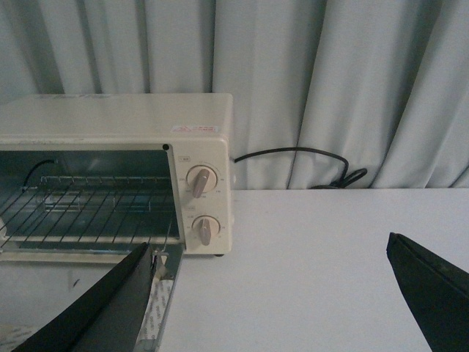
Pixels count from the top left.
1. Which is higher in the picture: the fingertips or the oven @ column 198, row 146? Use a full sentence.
The oven @ column 198, row 146 is higher in the picture.
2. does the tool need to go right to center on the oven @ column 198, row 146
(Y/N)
N
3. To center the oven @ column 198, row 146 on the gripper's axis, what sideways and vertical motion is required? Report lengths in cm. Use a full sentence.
In the tool frame, pointing the fingers straight at the oven @ column 198, row 146 calls for a shift of 5.0cm left and 6.2cm down.
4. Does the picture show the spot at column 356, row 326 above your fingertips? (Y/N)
N.
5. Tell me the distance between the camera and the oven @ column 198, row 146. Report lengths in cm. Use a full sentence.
Seen from the camera, the oven @ column 198, row 146 lies at a depth of 32.6cm.
